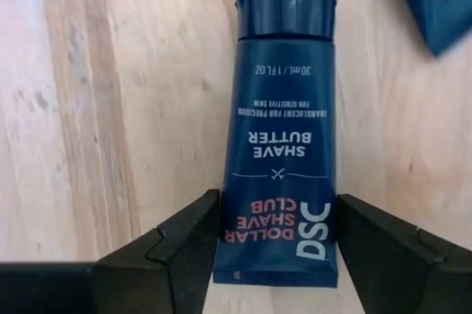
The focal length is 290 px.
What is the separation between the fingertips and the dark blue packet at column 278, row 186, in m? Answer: Something like 0.021 m.
